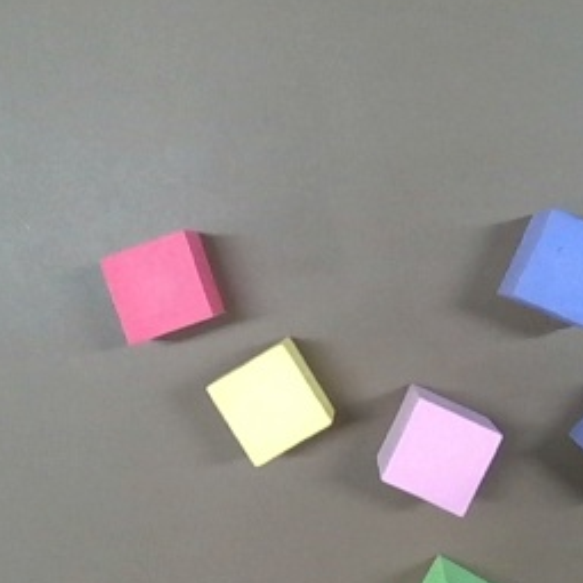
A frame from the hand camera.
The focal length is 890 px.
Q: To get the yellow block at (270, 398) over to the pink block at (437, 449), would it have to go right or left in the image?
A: right
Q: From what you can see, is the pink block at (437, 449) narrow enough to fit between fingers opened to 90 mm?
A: Yes
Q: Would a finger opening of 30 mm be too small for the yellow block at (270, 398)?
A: Yes
